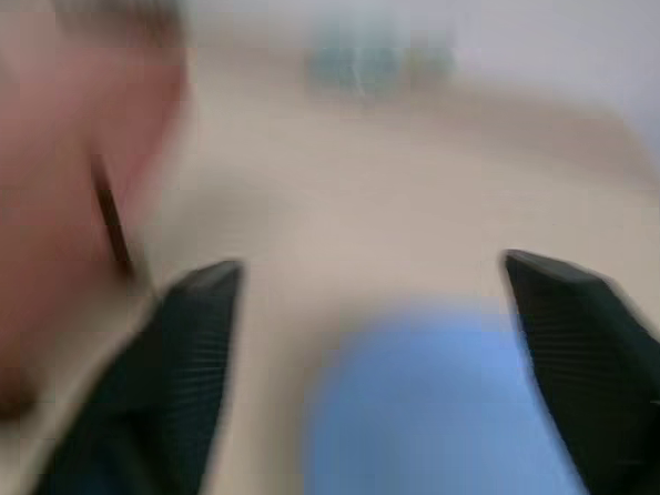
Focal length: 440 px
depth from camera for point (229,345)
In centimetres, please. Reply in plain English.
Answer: 9.1 centimeters, roughly.
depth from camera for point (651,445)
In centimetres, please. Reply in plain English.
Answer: 6.1 centimeters, roughly.
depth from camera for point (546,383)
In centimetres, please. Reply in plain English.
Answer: 8.4 centimeters, roughly.
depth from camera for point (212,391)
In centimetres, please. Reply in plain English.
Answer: 7.8 centimeters, roughly.
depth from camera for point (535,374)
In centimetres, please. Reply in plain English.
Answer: 8.8 centimeters, roughly.
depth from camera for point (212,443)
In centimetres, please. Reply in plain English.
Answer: 8.0 centimeters, roughly.
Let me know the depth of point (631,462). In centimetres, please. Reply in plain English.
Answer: About 6.4 centimeters.
